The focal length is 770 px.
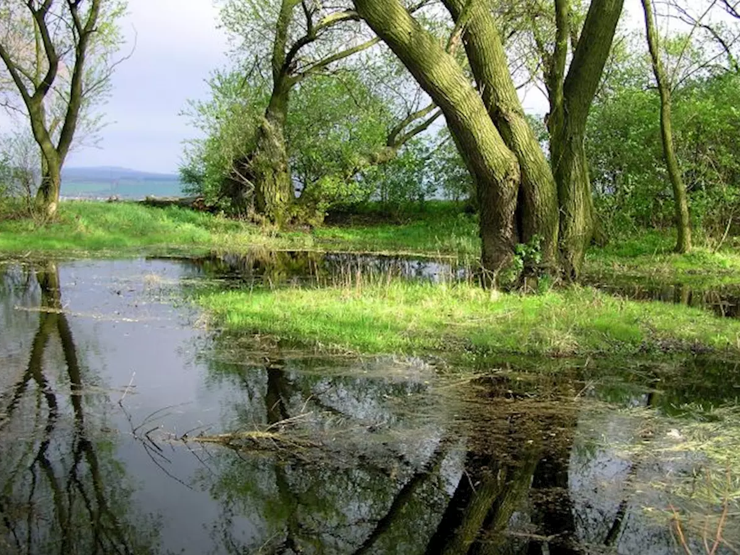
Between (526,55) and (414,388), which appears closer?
(414,388)

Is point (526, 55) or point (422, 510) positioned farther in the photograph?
point (526, 55)

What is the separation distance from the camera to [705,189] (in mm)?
19148

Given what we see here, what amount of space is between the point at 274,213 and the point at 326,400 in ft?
57.0

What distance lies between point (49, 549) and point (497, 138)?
333 inches

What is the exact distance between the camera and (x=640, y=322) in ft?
31.0

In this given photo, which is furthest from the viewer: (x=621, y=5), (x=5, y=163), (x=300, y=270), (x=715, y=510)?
(x=5, y=163)

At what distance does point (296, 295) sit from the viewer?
11004mm

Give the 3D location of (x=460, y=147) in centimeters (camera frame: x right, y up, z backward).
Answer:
(131, 187, -1108)

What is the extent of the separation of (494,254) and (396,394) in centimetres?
527

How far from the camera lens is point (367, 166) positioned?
81.5 ft

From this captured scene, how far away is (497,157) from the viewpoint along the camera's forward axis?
10.8 m

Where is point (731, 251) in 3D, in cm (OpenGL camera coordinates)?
(843, 61, -1791)

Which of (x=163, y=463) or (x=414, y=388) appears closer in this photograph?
(x=163, y=463)

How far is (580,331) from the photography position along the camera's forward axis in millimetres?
8881

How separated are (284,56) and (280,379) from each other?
58.2ft

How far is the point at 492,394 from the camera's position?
6.54 m

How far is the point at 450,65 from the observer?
1051 centimetres

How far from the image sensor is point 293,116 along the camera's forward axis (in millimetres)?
25058

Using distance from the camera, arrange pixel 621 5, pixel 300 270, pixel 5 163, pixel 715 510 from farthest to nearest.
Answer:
pixel 5 163
pixel 300 270
pixel 621 5
pixel 715 510

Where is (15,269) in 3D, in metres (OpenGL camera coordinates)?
(-6.46, 0.15, -14.10)

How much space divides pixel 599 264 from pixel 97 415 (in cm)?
1316

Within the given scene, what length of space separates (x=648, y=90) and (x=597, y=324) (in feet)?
46.3
